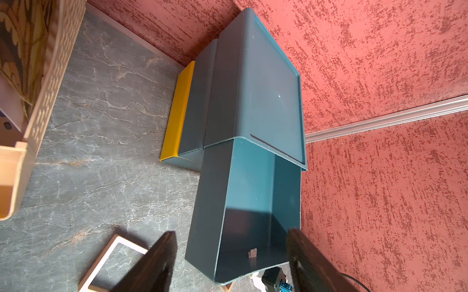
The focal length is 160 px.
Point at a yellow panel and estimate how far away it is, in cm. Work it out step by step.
Position in the image: (177, 113)
Edge pixels: (168, 158), (187, 66)
Span in the image = √((187 − 168)² + (158 − 66)²) = 94 px
Physical span ≈ 19.5 cm
Distance from the camera = focal length × physical span / span in the image = 160 × 19.5 / 94 = 33.2 cm
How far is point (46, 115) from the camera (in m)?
0.220
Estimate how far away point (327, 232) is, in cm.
67.7
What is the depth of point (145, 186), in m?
0.311
